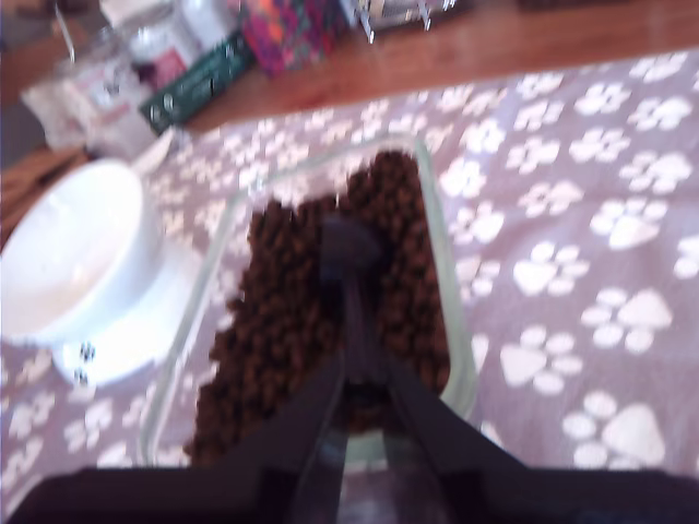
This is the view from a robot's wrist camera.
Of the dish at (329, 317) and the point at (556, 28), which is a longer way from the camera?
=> My answer is the point at (556, 28).
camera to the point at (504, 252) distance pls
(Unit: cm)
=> Looks like 25.5 cm.
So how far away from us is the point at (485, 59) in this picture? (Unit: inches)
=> 17.3 in from the camera.
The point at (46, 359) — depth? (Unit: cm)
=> Roughly 35.9 cm from the viewpoint.
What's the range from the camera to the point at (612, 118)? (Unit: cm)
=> Roughly 30.0 cm.
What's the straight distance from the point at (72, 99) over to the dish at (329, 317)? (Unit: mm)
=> Somewhere around 543 mm.
